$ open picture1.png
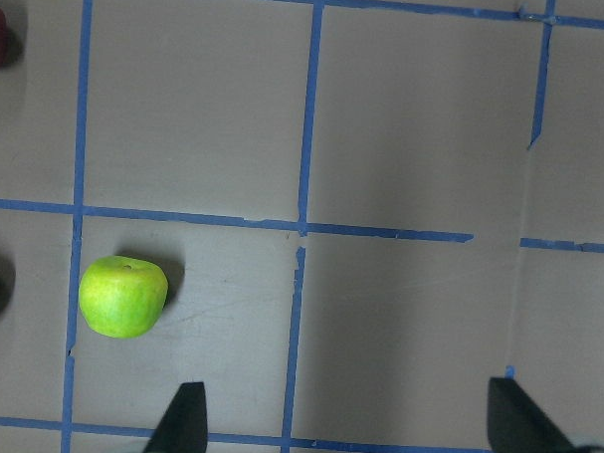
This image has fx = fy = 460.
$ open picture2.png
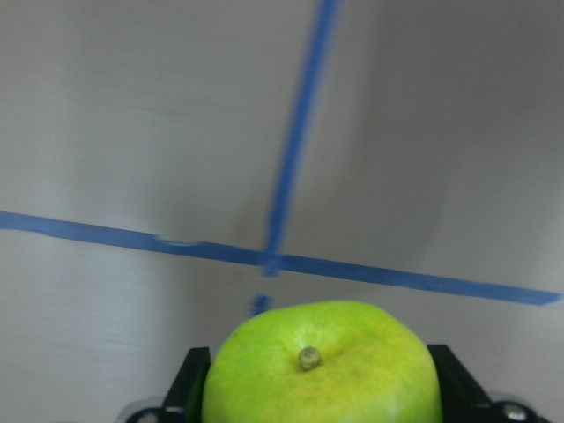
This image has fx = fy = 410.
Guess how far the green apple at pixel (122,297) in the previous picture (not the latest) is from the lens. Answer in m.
0.433 m
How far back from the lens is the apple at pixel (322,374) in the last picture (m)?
0.124 m
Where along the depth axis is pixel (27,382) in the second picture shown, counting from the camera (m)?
0.198 m
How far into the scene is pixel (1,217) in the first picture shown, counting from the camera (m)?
0.492 m
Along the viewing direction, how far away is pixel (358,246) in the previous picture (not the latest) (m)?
0.494 m
